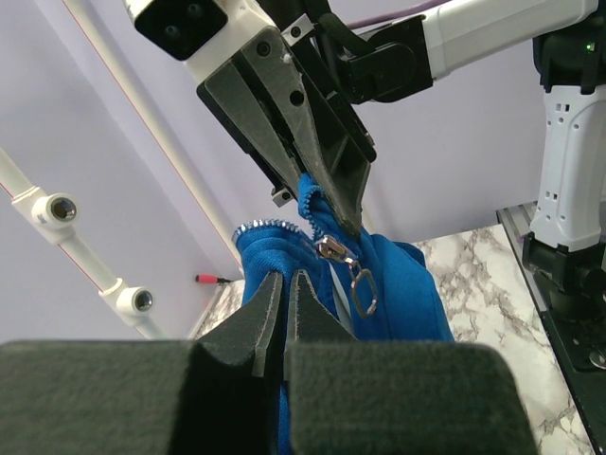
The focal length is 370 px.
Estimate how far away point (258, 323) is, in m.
0.091
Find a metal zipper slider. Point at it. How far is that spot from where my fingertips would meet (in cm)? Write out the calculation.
Where the fingertips would meet: pixel (289, 279), depth ~ 14.9 cm
Metal zipper slider: pixel (331, 250), depth ~ 17.6 cm
Forward = object depth - fingertip depth = 17.6 - 14.9 = 2.7 cm
Right of the fingertips ~ 1.9 cm
Down from the fingertips ~ -1.0 cm
Straight-line distance = sqrt(forward**2 + right**2 + down**2) = sqrt(2.7**2 + 1.9**2 + (-1.0)**2) = 3.4 cm
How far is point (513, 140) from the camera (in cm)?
71.7
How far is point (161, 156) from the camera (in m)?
0.890
